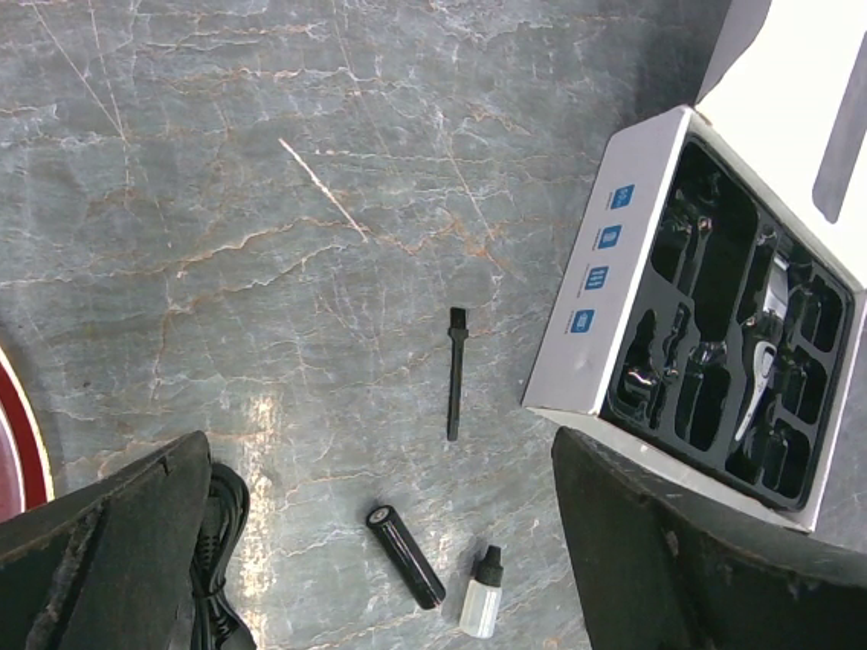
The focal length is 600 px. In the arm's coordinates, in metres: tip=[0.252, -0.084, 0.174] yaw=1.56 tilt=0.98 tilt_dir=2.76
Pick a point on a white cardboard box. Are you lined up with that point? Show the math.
White cardboard box: pixel (780, 107)
Where the gripper would land if lowered vertically: (223, 406)
Error right in the picture ≈ 0.364 m
Error up in the picture ≈ 0.198 m
Picture right, in the arm's axes = (cos(yaw), sin(yaw)) = (cos(1.56), sin(1.56)) = (0.011, 1.000)
Picture up, in the arm's axes = (-sin(yaw), cos(yaw)) = (-1.000, 0.011)
Move = error right * picture right + error up * picture up = 0.364 * (0.011, 1.000) + 0.198 * (-1.000, 0.011) = (-0.194, 0.366) m
New position = tip + move = (0.252, -0.084) + (-0.194, 0.366) = (0.058, 0.282) m
Distance to move = sqrt((-0.194)^2 + 0.366^2) = 0.414 m
Lined up (within 0.02 m)? 0.414 >= 0.02, so no
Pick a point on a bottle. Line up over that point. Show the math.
Bottle: pixel (481, 603)
Where the gripper would land if lowered vertically: (223, 406)
Error right in the picture ≈ 0.153 m
Error up in the picture ≈ -0.124 m
Picture right, in the arm's axes = (cos(yaw), sin(yaw)) = (cos(1.56), sin(1.56)) = (0.011, 1.000)
Picture up, in the arm's axes = (-sin(yaw), cos(yaw)) = (-1.000, 0.011)
Move = error right * picture right + error up * picture up = 0.153 * (0.011, 1.000) + (-0.124) * (-1.000, 0.011) = (0.126, 0.152) m
New position = tip + move = (0.252, -0.084) + (0.126, 0.152) = (0.378, 0.068) m
Distance to move = sqrt(0.126^2 + 0.152^2) = 0.197 m
Lined up before the move (within 0.02 m)? 0.197 >= 0.02, so no
